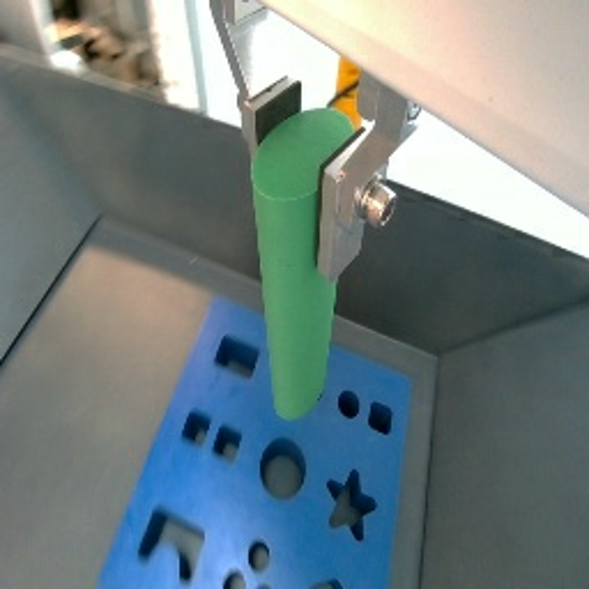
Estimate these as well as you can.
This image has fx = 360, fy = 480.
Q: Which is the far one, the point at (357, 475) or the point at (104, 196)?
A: It's the point at (104, 196).
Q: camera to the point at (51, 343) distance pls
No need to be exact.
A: The camera is 43 centimetres from the point at (51, 343).
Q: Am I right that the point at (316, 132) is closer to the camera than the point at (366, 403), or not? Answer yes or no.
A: yes
